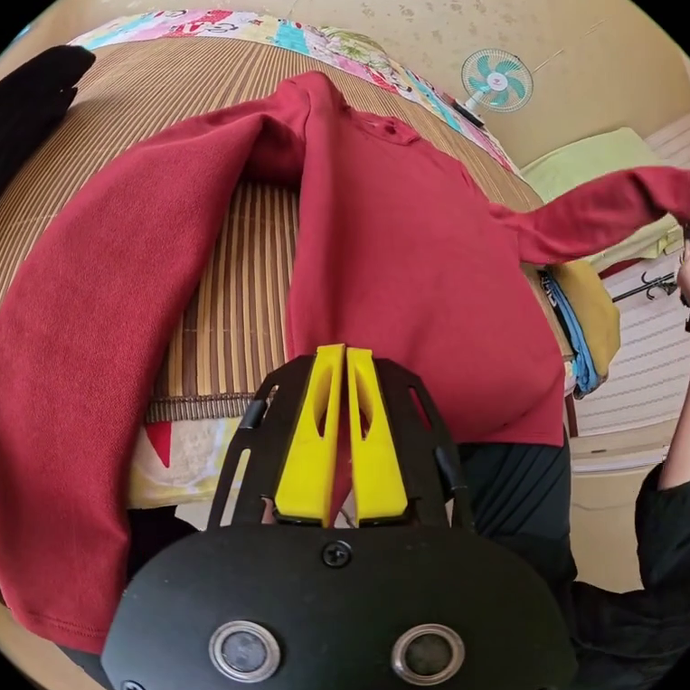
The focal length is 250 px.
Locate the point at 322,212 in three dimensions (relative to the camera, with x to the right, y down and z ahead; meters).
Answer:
(-0.017, -0.100, 0.177)

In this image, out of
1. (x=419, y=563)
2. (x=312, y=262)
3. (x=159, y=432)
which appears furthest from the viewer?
(x=312, y=262)

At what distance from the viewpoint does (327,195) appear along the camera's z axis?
183 mm

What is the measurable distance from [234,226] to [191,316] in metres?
0.078

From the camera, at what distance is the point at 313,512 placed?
5.8cm

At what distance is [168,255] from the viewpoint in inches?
4.64

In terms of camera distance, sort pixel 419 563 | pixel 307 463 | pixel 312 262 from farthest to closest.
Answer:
1. pixel 312 262
2. pixel 307 463
3. pixel 419 563

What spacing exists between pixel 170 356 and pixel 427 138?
644mm

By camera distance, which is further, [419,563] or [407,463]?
[407,463]

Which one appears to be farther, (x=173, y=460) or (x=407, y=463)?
(x=173, y=460)

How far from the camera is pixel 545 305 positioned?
0.480 meters

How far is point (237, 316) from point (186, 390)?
53 mm

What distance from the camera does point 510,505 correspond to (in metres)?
0.297

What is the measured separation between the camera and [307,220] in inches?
6.77

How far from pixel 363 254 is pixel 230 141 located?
0.136 meters

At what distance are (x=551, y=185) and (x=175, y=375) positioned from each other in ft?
7.690

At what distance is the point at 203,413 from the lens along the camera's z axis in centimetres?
12.3

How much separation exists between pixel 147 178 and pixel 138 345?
4.16 inches

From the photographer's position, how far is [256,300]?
159 mm

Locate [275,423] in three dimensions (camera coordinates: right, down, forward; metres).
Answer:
(-0.024, 0.027, 0.083)

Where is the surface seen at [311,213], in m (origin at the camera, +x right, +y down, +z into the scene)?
(-0.025, -0.096, 0.174)

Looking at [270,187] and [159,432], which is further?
[270,187]

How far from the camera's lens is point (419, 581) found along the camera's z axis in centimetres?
3.8
